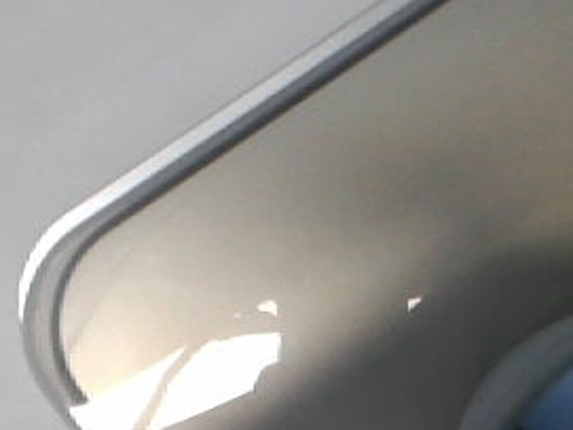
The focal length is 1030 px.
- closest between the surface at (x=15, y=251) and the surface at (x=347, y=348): the surface at (x=347, y=348)
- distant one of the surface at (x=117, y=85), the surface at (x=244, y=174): the surface at (x=117, y=85)
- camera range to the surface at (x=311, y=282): 17.3 cm
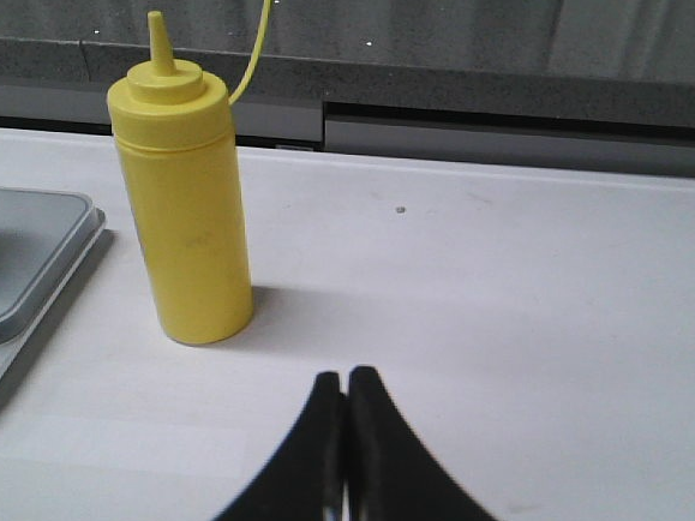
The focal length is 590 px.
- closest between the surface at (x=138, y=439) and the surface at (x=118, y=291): the surface at (x=138, y=439)
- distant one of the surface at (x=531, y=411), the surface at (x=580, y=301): the surface at (x=580, y=301)
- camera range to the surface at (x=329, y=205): 52.2 cm
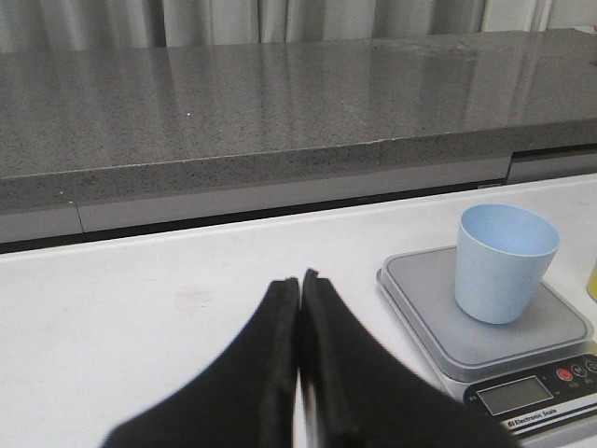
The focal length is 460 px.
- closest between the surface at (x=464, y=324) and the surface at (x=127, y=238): the surface at (x=464, y=324)
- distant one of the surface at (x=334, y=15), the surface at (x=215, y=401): the surface at (x=334, y=15)
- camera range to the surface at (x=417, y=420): 6.2 cm
